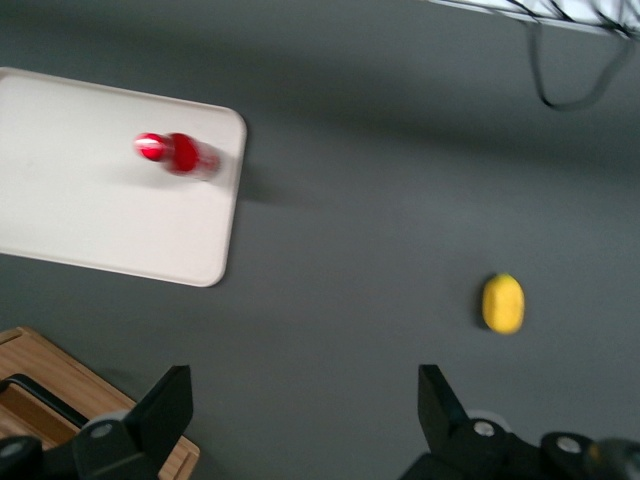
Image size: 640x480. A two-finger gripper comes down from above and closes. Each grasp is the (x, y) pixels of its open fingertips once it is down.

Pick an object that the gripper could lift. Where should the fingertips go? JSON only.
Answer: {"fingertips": [[470, 297], [526, 301]]}

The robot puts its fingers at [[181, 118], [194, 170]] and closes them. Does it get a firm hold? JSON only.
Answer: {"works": false, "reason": "misses"}

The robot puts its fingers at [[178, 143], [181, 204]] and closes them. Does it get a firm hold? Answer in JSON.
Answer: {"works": false, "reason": "slips"}

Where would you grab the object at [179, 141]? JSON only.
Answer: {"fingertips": [[169, 119], [170, 181]]}

